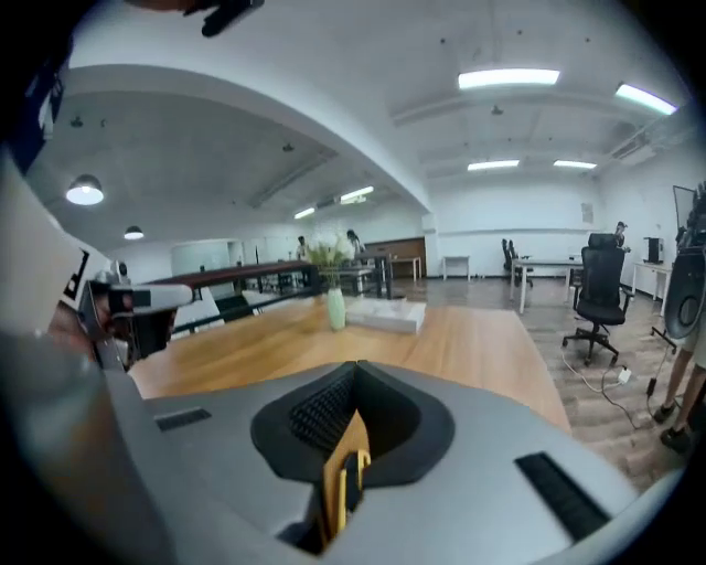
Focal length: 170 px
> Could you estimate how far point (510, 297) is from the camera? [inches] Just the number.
102.6
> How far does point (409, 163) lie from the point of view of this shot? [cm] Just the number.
289.9
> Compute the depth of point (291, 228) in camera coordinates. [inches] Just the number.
253.5
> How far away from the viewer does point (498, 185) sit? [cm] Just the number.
339.3
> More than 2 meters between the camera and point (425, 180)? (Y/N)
Y
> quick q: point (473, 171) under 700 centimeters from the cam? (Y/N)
Y
